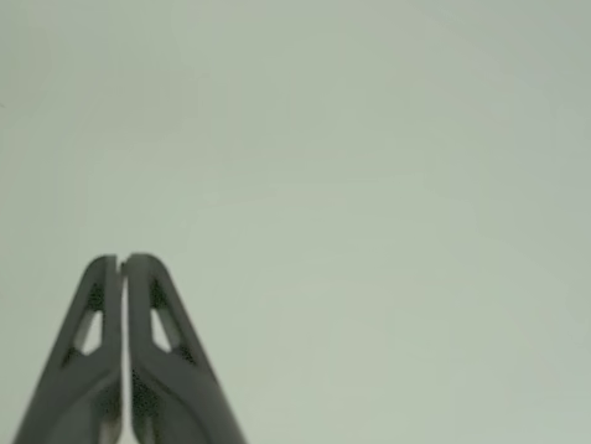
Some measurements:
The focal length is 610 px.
- depth check: pixel x=300, y=314 vs pixel x=418, y=421, which is farther
= pixel x=418, y=421
- What is the depth value of pixel x=276, y=185 (centimeters)?
= 65.0
- Pixel x=482, y=383: less than 40 cm from camera?
= Nope
- Tell me the distance from the viewpoint to pixel x=356, y=129. Report lengths in centimeters.
= 64.3
- What's the distance from my viewpoint to pixel x=418, y=15 (centimeters)?
= 60.5
